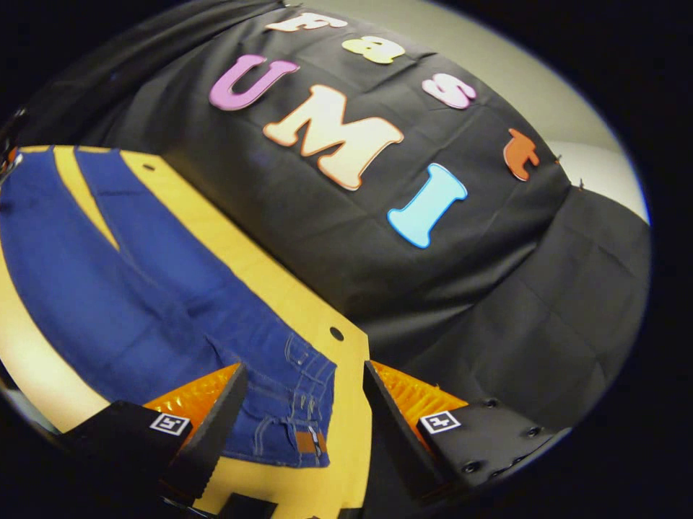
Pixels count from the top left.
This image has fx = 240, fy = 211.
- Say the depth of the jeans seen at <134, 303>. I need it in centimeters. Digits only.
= 20.8
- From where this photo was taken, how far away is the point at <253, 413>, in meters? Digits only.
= 0.229
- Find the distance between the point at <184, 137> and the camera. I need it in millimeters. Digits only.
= 493
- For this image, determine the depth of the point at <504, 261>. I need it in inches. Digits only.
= 29.9
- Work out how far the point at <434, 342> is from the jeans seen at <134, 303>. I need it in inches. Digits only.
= 38.0
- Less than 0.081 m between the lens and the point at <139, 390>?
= Nope
